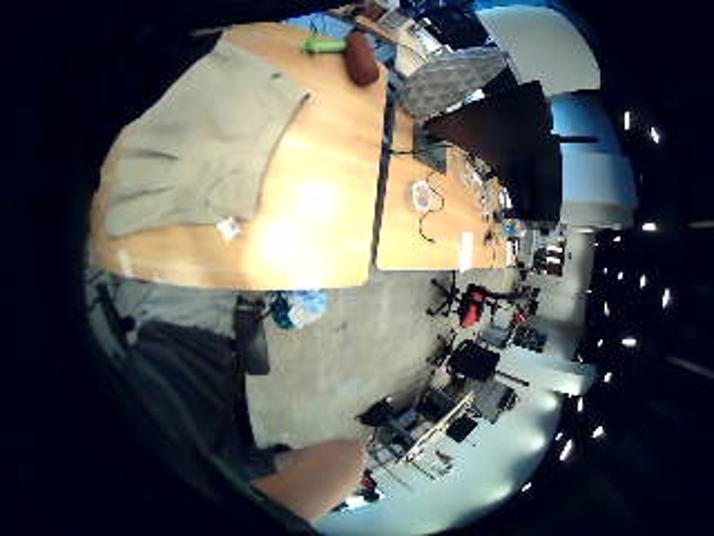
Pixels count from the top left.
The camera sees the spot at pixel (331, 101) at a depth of 37.1 cm.
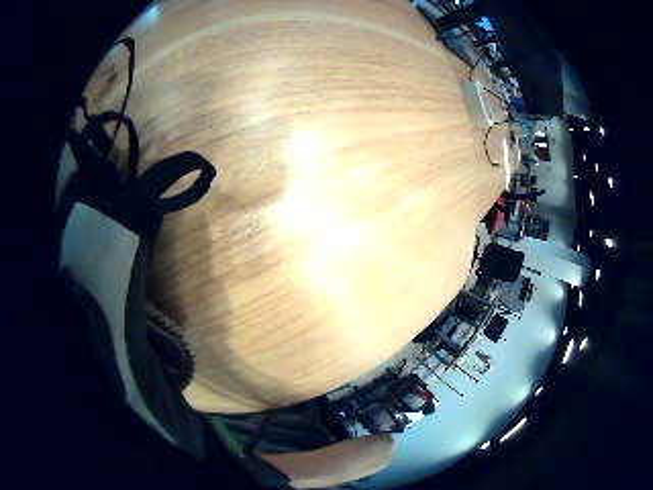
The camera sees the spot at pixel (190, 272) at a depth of 11.8 cm.
